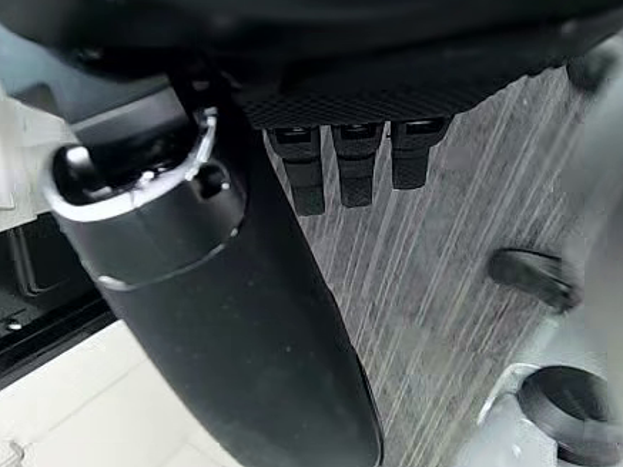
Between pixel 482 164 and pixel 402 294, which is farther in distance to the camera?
pixel 402 294

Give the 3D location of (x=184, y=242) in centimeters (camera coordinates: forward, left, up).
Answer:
(6.0, 1.8, -0.1)

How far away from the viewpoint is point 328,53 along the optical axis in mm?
57

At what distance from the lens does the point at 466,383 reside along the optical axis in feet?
2.558

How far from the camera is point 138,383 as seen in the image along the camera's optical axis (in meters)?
0.835

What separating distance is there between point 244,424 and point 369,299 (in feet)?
2.508

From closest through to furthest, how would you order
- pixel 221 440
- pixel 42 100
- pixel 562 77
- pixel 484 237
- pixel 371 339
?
pixel 42 100 < pixel 221 440 < pixel 562 77 < pixel 484 237 < pixel 371 339

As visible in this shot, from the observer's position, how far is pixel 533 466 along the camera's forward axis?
31.5 centimetres

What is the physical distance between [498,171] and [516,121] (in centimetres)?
7.2

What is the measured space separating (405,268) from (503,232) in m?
0.178

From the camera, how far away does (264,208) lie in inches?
2.71

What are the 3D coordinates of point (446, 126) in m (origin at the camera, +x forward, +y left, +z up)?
(0.116, -0.036, 0.028)

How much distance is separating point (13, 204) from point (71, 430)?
62.4 centimetres

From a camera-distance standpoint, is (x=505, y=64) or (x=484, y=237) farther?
(x=484, y=237)

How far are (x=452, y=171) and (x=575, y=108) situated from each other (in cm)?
17.3

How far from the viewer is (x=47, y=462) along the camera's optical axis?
27.60 inches

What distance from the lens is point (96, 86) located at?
2.21 inches

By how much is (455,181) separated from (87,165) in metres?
0.660

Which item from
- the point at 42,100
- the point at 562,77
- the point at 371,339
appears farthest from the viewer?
the point at 371,339

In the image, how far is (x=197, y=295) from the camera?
6.5cm

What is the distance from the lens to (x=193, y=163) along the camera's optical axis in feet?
0.193

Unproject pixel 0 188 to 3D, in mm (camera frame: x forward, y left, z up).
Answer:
(252, 181, 26)

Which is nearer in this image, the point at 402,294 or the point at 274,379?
the point at 274,379
